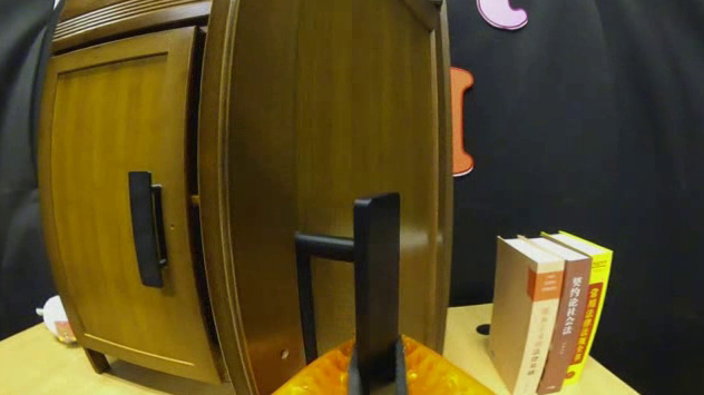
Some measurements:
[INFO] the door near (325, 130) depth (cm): 18.1
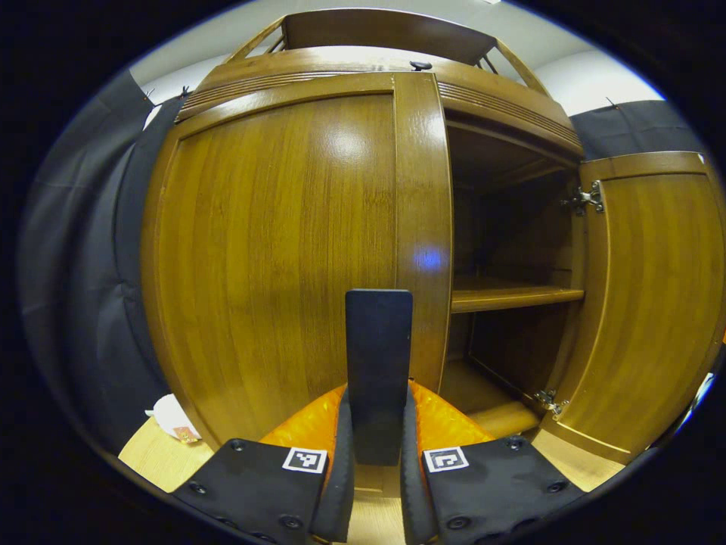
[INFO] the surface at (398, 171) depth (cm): 15.4
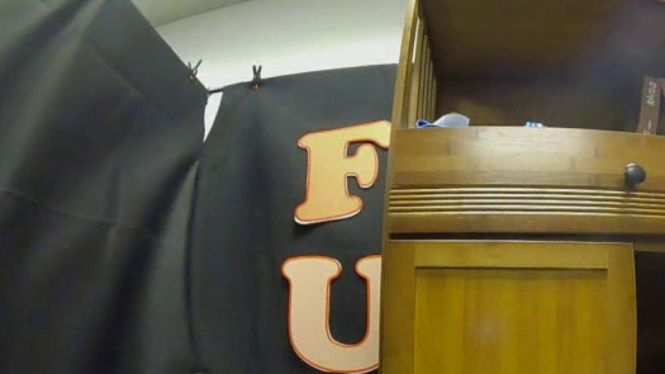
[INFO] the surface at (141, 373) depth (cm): 80.5
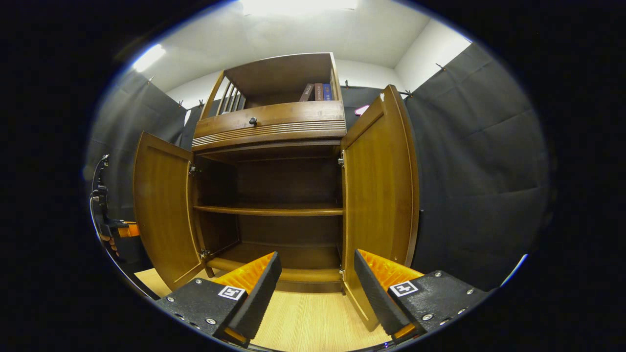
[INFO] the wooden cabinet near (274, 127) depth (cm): 43.6
